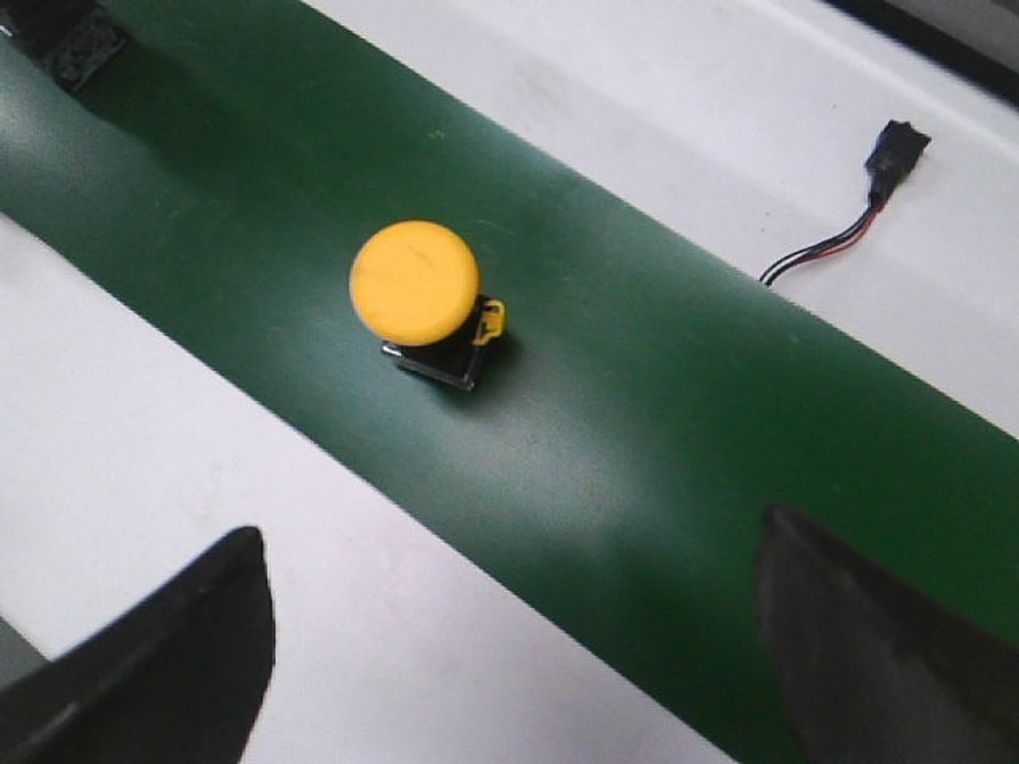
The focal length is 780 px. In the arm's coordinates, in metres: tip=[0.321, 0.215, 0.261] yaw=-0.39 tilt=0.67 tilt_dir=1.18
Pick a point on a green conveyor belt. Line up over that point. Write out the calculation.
Green conveyor belt: at (659, 398)
Going straight down, the gripper lands at: (527, 600)
Offset right in the picture ≈ 0.051 m
Offset up in the picture ≈ 0.070 m
Picture right, in the arm's axes = (cos(yaw), sin(yaw)) = (cos(-0.39), sin(-0.39)) = (0.925, -0.380)
Picture up, in the arm's axes = (-sin(yaw), cos(yaw)) = (0.380, 0.925)
Move = offset right · picture right + offset up · picture up = 0.051 · (0.925, -0.380) + 0.070 · (0.380, 0.925) = (0.074, 0.045) m
Target = tip + move = (0.321, 0.215) + (0.074, 0.045) = (0.395, 0.260) m
Distance to move = √(0.074² + 0.045²) = 0.087 m
Lined up before the move (within 0.02 m)? 0.087 ≥ 0.02, so no
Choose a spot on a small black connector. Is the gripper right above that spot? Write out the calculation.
Small black connector: at (897, 152)
Going straight down, the gripper lands at: (527, 600)
Offset right in the picture ≈ 0.175 m
Offset up in the picture ≈ 0.194 m
Picture right, in the arm's axes = (cos(yaw), sin(yaw)) = (cos(-0.39), sin(-0.39)) = (0.925, -0.380)
Picture up, in the arm's axes = (-sin(yaw), cos(yaw)) = (0.380, 0.925)
Move = offset right · picture right + offset up · picture up = 0.175 · (0.925, -0.380) + 0.194 · (0.380, 0.925) = (0.236, 0.113) m
Target = tip + move = (0.321, 0.215) + (0.236, 0.113) = (0.557, 0.328) m
Distance to move = √(0.236² + 0.113²) = 0.262 m
Lined up (within 0.02 m)? 0.262 ≥ 0.02, so no
